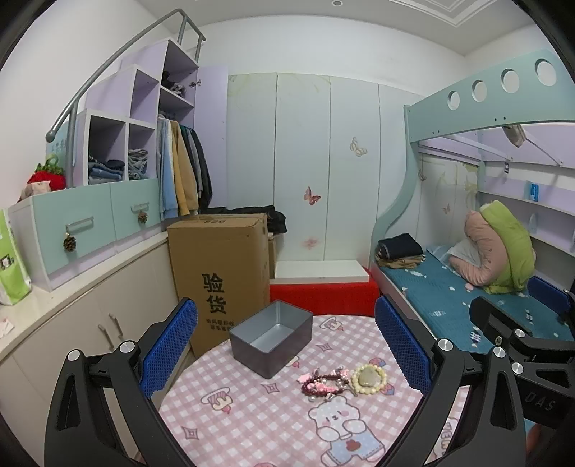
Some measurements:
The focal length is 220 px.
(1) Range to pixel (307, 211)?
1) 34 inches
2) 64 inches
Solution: 2)
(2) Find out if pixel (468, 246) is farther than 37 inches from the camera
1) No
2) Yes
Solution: 2)
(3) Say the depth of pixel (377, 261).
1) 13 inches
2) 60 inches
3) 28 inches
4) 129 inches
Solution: 2)
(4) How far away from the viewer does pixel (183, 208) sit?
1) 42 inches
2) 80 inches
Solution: 1)
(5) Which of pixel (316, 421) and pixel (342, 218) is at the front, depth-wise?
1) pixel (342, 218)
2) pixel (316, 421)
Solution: 2)
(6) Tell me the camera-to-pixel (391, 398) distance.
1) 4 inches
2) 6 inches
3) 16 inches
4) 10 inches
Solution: 4)
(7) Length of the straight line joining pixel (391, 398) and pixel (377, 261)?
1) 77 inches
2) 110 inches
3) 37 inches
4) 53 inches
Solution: 4)
